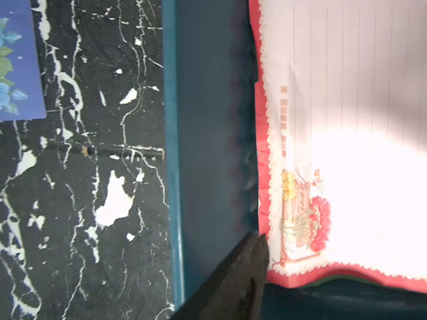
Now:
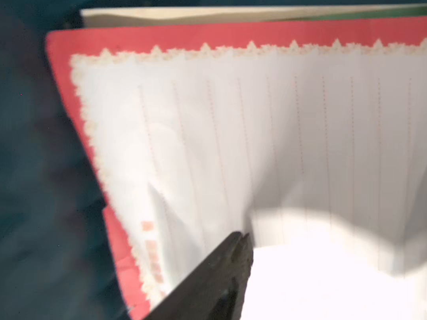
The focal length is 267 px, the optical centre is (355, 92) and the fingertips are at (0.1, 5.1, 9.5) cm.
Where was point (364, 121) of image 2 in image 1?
[415, 33]
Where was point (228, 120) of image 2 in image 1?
[338, 32]
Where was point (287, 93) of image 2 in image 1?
[372, 17]
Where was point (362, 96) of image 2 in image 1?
[418, 19]
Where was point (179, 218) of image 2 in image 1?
[299, 89]
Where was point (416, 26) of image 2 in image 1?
out of view
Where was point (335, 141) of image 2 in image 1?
[396, 46]
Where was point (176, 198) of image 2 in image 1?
[300, 76]
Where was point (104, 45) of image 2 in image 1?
out of view
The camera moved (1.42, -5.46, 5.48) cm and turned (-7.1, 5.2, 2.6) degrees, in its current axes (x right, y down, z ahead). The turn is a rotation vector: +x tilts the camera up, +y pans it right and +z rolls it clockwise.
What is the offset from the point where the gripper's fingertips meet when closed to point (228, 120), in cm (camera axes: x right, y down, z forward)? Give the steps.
Same point in image 1: (338, 32)
Lens distortion: small
With the camera's turn undone = (338, 32) rotated by (7.1, -5.2, -2.6) degrees = (309, -3)
Shift in y = -3 − 120 = -123 px
Pixels from centre = -3 − 92 = -95 px
Depth = (focal length × move down − pixels from centre × move ahead) ÷ shift = (267 × (-5.46) − (-95) × 5.48) ÷ (-123) = (-1457.82 − (-520.6)) ÷ (-123) = -937.22 ÷ (-123) = 7.6 cm
Right of the camera = (x − centre x) × depth ÷ focal length = (228 − 355) × 7.6 ÷ 267 = -3.6 cm
Down from the camera = (y − centre y) × depth ÷ focal length = (120 − 92) × 7.6 ÷ 267 = 0.8 cm
Offset = (right, down, depth) − fingertips = (-3.6, 0.8, 7.6) − (0.1, 5.1, 9.5) = (-3.7, -4.3, -1.9) cm
Between the fingers? no
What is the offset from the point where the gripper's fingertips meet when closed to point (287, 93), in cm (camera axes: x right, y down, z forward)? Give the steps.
Same point in image 1: (372, 17)
Lens distortion: small
With the camera's turn undone = (372, 17) rotated by (7.1, -5.2, -2.6) degrees = (344, -20)
Shift in y = -20 − 93 = -113 px
Pixels from centre = -20 − 92 = -112 px
Depth = (focal length × move down − pixels from centre × move ahead) ÷ shift = (267 × (-5.46) − (-112) × 5.48) ÷ (-113) = (-1457.82 − (-613.76)) ÷ (-113) = -844.06 ÷ (-113) = 7.5 cm
Right of the camera = (x − centre x) × depth ÷ focal length = (287 − 355) × 7.5 ÷ 267 = -1.9 cm
Down from the camera = (y − centre y) × depth ÷ focal length = (93 − 92) × 7.5 ÷ 267 = 0.0 cm
Offset = (right, down, depth) − fingertips = (-1.9, 0.0, 7.5) − (0.1, 5.1, 9.5) = (-2.0, -5.1, -2.0) cm
Between the fingers? no
